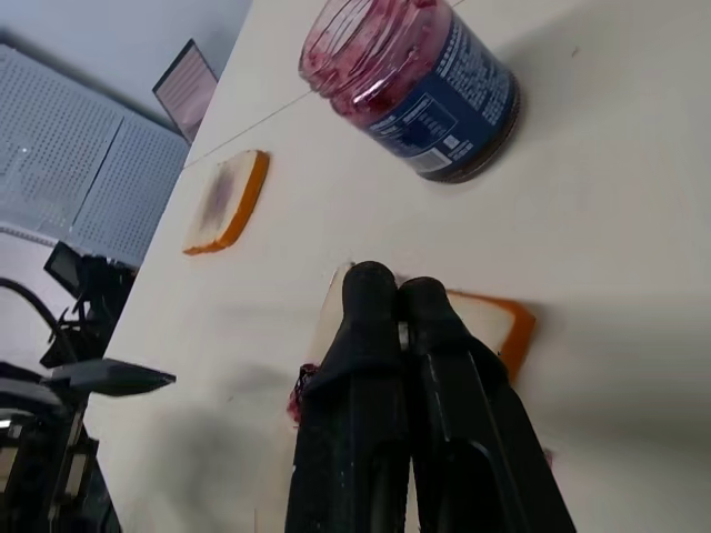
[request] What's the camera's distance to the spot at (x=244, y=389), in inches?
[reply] 11.2 in
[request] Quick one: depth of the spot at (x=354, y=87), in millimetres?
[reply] 164 mm
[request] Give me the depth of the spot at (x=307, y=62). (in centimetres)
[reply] 17.9 cm
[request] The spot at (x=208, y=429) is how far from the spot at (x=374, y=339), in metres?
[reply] 0.272 m
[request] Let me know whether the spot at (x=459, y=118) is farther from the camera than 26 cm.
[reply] nope
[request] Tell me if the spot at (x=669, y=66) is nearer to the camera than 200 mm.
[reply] yep
